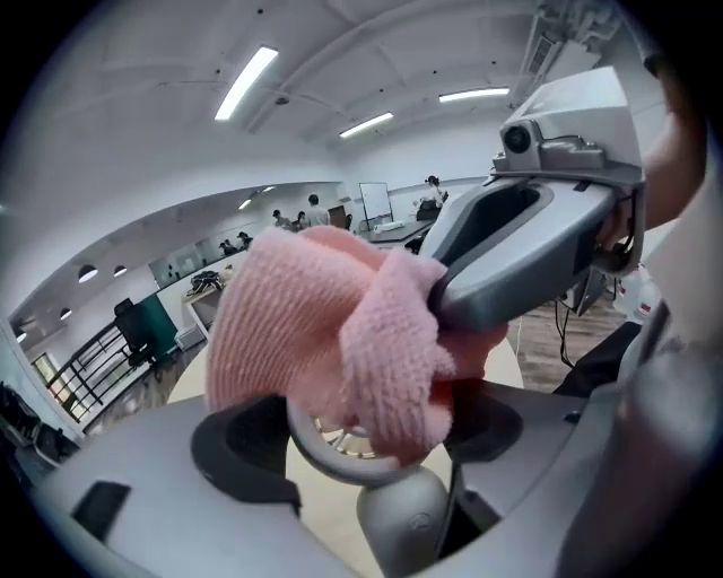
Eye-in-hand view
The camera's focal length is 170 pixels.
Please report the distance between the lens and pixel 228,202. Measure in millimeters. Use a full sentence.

Pixel 228,202 appears at a camera distance of 5168mm.

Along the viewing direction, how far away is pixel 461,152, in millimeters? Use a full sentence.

Relative to the camera, pixel 461,152 sits at a depth of 2962mm.

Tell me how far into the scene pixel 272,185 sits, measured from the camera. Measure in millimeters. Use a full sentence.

The depth of pixel 272,185 is 3142mm.

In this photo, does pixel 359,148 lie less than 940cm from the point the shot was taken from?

Yes

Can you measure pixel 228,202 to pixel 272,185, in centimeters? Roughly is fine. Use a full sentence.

Measured point to point, pixel 228,202 and pixel 272,185 are 391cm apart.

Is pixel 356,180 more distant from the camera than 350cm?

Yes

